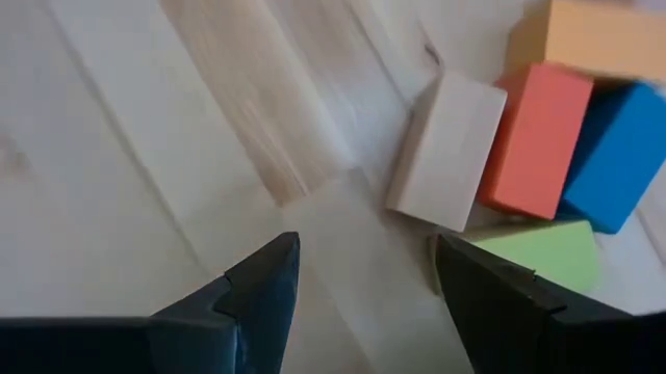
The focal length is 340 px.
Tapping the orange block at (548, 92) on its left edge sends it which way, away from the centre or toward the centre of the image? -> Away from the centre.
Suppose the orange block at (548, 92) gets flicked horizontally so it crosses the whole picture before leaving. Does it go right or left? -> Left.
